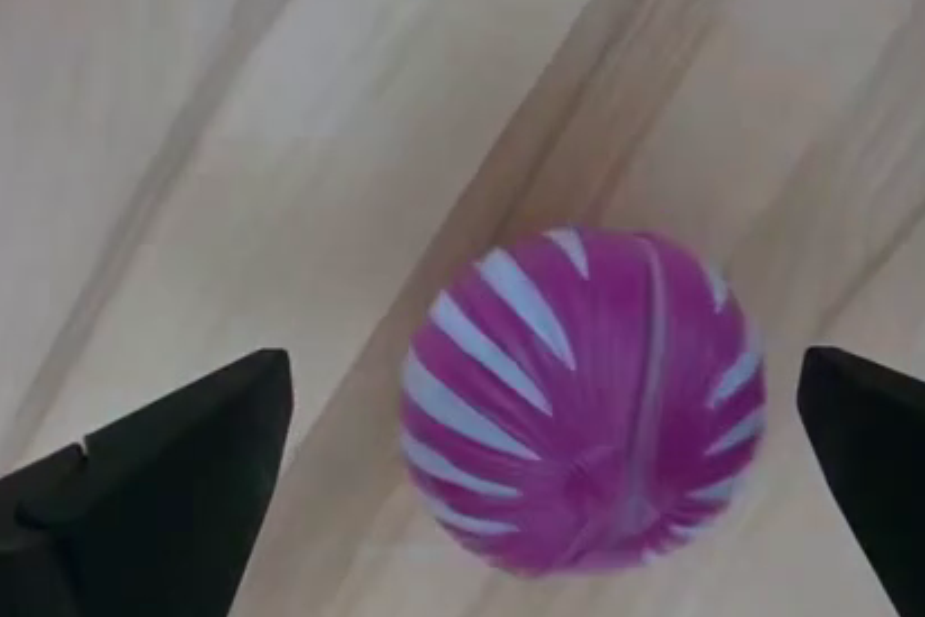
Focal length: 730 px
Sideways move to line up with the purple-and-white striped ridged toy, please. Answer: Right 0.2 centimetres.
